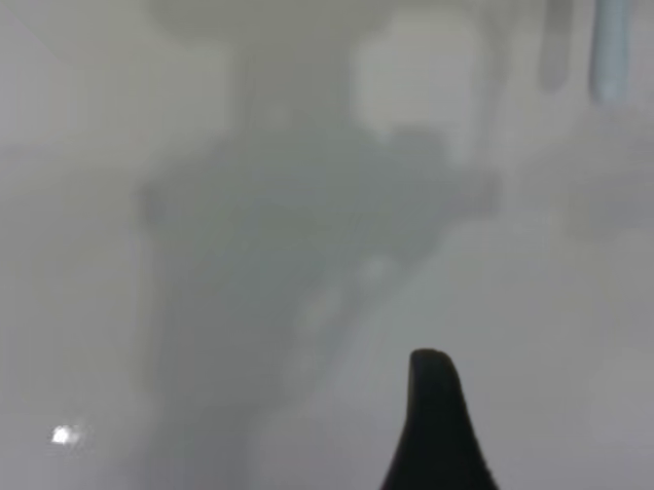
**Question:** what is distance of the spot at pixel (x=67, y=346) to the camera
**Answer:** It's about 303mm away.

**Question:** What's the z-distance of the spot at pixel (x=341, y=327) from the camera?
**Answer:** It's roughly 307mm from the lens.

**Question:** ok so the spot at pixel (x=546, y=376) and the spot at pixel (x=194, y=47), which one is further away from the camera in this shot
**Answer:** The spot at pixel (x=546, y=376) lies farther out.

